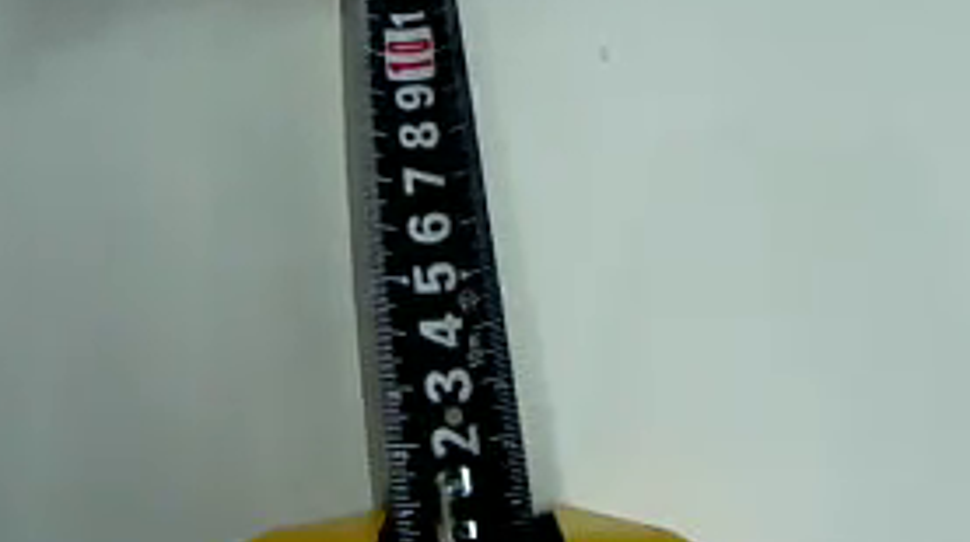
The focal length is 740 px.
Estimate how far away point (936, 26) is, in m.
0.18
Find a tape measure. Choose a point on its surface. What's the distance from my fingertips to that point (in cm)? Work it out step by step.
Where the fingertips would meet: at (467, 506), depth ≈ 12.5 cm
Tape measure: at (439, 365), depth ≈ 12.9 cm
Ahead = object depth − fingertip depth = 12.9 − 12.5 = 0.4 cm
Right of the fingertips ≈ -0.5 cm
Down from the fingertips ≈ -2.6 cm
Total distance = √(ahead² + right² + down²) = √(0.4² + (-0.5)² + (-2.6)²) = 2.7 cm
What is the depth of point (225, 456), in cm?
13.3
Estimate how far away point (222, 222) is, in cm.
15.5
